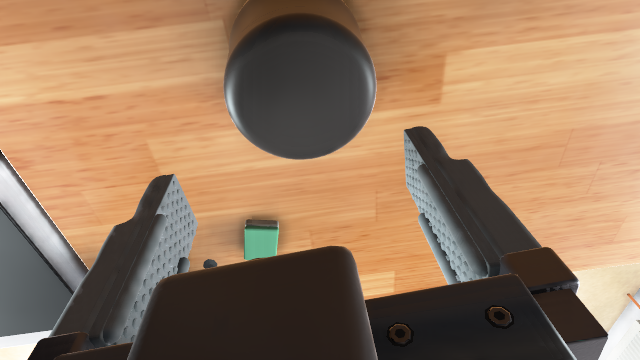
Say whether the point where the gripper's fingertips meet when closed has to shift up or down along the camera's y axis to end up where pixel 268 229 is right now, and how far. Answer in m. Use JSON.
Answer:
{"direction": "down", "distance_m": 0.038}

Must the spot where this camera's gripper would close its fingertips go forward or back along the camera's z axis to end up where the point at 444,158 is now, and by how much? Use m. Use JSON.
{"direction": "back", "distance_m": 0.032}

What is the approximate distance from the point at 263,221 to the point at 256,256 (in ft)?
0.104

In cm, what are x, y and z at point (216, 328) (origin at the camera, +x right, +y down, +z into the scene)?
(-1.3, 1.9, 4.7)

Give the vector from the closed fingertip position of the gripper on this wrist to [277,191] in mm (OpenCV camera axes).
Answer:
(-21, 9, 115)

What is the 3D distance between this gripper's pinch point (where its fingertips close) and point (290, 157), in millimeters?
24

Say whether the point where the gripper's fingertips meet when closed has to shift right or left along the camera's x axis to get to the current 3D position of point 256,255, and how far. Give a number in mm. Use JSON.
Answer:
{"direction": "left", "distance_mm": 40}

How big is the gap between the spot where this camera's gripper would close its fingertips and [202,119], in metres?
0.105

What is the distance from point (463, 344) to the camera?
62 mm

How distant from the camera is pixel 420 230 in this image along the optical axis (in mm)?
312

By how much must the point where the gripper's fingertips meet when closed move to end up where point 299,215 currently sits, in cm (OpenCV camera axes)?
(-0.5, 2.9, 13.1)

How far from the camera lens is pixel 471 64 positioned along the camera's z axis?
8.92 inches

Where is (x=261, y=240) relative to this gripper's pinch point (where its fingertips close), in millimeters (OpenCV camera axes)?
(-35, 48, 127)

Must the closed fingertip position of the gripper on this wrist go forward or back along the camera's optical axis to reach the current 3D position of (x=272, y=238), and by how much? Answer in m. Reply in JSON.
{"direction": "forward", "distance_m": 0.127}

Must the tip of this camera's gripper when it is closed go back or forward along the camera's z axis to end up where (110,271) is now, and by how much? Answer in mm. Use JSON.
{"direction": "back", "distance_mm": 52}

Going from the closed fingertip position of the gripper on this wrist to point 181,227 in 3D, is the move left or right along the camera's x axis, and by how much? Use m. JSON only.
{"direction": "left", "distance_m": 0.045}

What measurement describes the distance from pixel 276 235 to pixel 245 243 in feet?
0.084

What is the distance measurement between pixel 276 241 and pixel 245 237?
0.024 m

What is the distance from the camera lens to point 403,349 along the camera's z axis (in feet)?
0.207

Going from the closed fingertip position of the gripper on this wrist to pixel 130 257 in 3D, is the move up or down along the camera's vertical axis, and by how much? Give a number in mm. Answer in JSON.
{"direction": "down", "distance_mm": 24}
